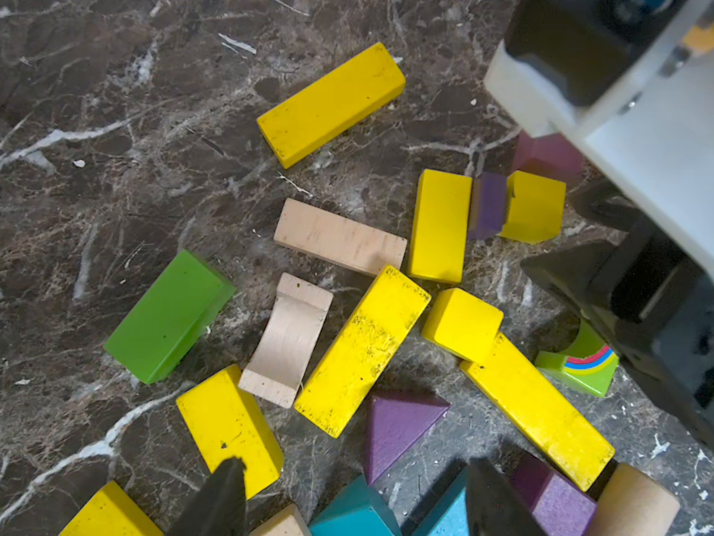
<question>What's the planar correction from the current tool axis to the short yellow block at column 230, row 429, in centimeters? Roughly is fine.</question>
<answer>Left 6 cm; down 7 cm.</answer>
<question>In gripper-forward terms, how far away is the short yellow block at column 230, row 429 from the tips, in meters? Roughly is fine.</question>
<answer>0.08 m.</answer>
